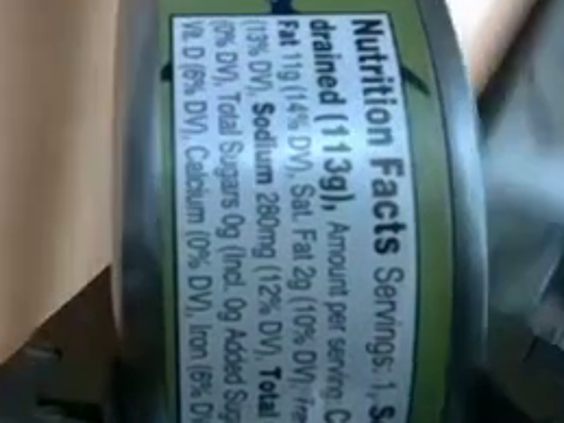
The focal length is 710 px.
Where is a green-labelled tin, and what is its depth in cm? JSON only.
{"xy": [301, 269], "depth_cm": 6.9}
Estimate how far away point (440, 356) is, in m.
0.071
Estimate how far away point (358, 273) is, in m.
0.069
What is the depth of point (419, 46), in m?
0.076
